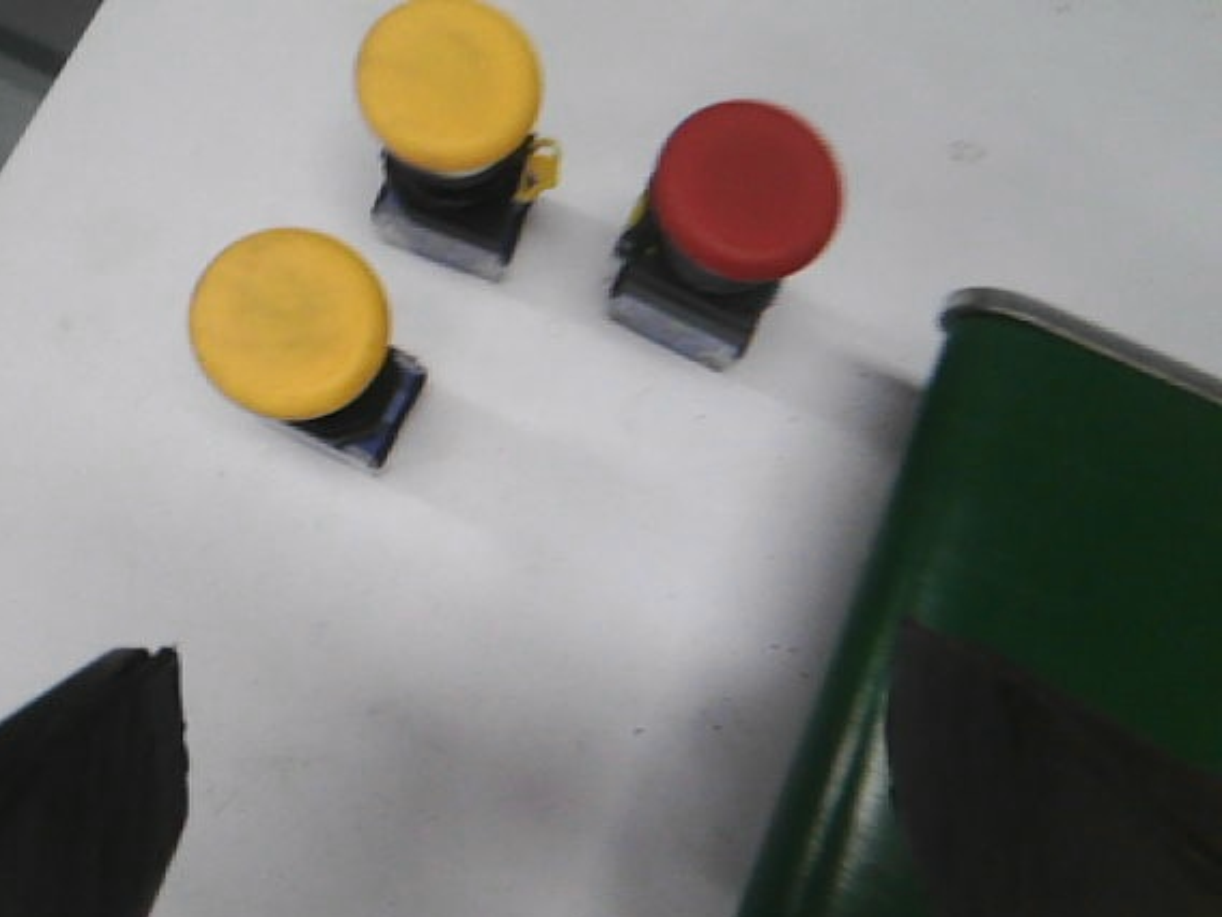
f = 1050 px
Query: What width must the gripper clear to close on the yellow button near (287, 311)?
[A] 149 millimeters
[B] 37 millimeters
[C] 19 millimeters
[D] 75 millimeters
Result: [B] 37 millimeters
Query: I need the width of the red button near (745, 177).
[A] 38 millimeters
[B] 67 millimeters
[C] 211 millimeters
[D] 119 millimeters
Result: [A] 38 millimeters
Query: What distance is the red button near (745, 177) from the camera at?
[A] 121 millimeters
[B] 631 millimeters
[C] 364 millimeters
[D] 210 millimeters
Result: [D] 210 millimeters
